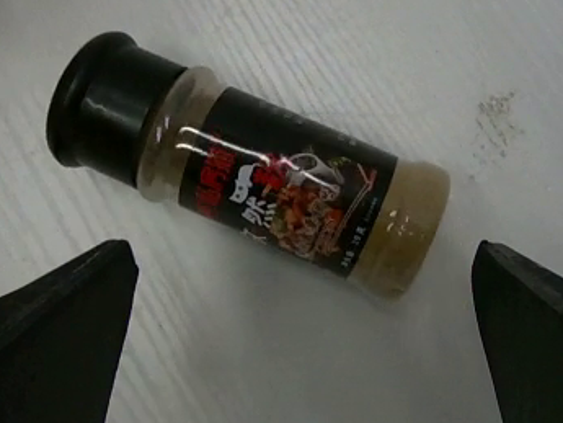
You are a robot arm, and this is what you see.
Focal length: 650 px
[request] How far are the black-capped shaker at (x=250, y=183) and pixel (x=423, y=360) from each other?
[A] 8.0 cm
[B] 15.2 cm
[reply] A
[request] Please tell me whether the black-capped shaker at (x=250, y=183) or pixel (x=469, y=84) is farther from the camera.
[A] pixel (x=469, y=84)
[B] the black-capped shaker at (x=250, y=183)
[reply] A
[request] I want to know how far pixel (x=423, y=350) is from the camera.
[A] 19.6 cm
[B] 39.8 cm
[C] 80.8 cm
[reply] A
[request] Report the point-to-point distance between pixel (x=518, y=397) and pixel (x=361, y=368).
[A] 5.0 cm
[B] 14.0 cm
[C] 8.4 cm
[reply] C
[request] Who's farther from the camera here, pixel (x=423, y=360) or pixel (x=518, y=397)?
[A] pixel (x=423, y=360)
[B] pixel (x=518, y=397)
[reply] A
